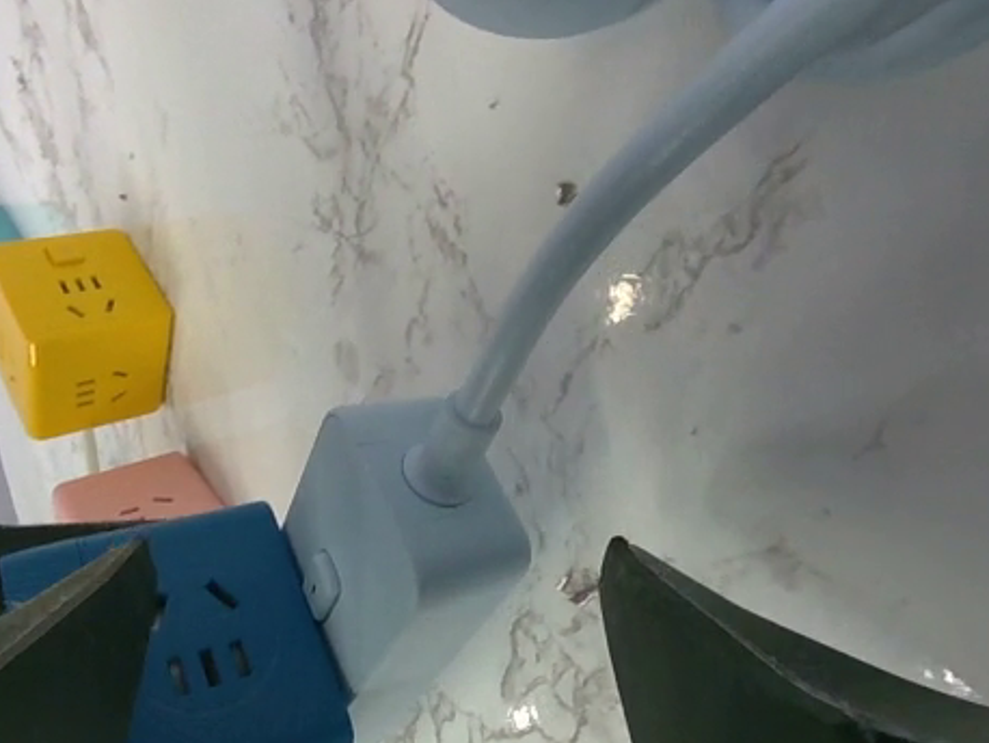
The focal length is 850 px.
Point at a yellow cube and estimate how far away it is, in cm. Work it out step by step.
Position in the image: (83, 359)
Edges: (70, 234), (91, 427)
Size in pixels = √((91 − 70)² + (427 − 234)²) = 194 px
Actual size ≈ 8.1 cm
Depth = focal length × actual size / size in pixels = 850 × 8.1 / 194 = 35.5 cm
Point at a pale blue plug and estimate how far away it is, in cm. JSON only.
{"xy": [402, 543], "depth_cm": 15.0}
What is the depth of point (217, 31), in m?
0.257
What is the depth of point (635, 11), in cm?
14.0
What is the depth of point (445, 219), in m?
0.193
